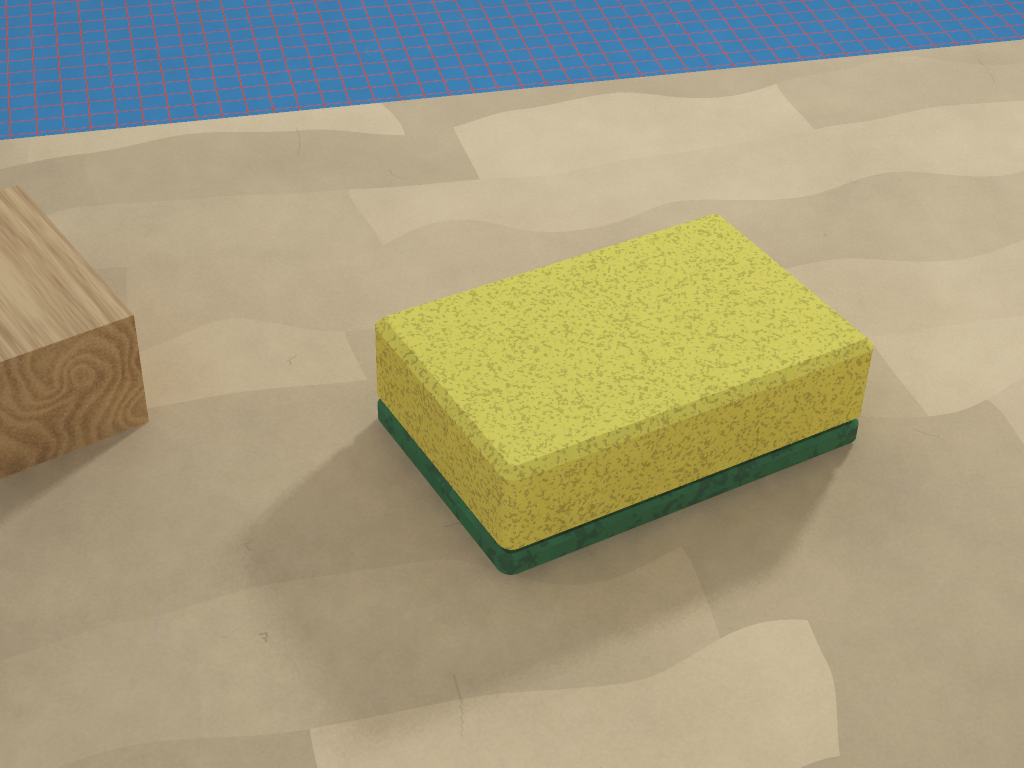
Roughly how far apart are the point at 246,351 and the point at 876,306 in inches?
6.06

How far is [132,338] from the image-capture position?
0.368 meters

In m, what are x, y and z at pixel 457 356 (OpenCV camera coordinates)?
(-0.011, -0.006, 0.358)

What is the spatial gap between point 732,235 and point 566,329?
5.4 centimetres

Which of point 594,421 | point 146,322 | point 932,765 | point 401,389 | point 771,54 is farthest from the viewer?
point 771,54

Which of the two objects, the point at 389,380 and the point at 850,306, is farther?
the point at 850,306

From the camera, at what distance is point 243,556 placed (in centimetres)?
35.1

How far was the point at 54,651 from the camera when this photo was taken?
32.9cm

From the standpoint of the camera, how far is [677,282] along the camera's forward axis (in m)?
0.381

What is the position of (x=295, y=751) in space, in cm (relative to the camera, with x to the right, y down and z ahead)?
(-3.9, 6.7, 31.2)

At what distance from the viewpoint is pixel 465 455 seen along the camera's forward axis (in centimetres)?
34.5

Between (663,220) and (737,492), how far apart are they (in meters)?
0.107

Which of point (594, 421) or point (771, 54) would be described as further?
point (771, 54)

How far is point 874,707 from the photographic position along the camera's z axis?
0.323 meters

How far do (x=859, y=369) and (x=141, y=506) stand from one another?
0.508 feet

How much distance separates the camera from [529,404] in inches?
13.63

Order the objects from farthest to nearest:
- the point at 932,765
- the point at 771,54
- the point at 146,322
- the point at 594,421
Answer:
the point at 771,54 → the point at 146,322 → the point at 594,421 → the point at 932,765

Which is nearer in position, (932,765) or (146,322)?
(932,765)

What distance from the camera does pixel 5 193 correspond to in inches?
15.79

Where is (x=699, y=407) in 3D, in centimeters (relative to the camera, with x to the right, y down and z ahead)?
(3.8, 0.5, 34.9)

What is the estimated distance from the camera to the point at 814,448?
0.376 meters

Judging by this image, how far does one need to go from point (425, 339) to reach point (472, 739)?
89 mm

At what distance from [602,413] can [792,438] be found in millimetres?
49
